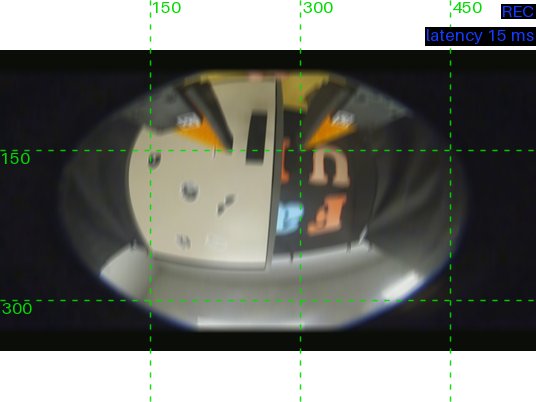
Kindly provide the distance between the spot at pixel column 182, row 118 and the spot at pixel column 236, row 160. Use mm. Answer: 185 millimetres.
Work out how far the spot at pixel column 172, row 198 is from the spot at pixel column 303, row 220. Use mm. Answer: 774 millimetres.
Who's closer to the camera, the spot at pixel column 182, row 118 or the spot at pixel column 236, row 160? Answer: The spot at pixel column 182, row 118.
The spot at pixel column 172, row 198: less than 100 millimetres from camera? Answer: Nope.
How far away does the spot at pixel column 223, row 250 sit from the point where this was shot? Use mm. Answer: 292 millimetres.
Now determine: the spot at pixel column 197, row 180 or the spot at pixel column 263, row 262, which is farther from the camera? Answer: The spot at pixel column 263, row 262.
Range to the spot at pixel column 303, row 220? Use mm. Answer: 853 millimetres.
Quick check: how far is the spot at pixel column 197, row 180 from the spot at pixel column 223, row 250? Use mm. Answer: 194 millimetres.
